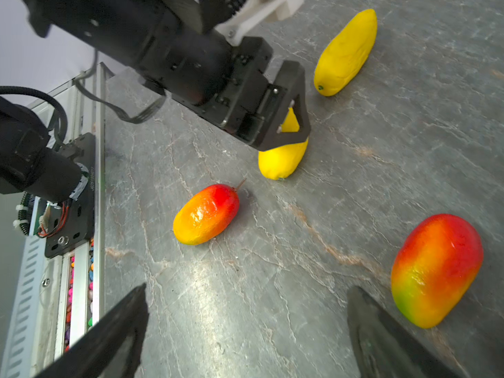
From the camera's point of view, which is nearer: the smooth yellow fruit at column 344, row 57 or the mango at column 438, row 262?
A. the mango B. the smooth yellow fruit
A. the mango
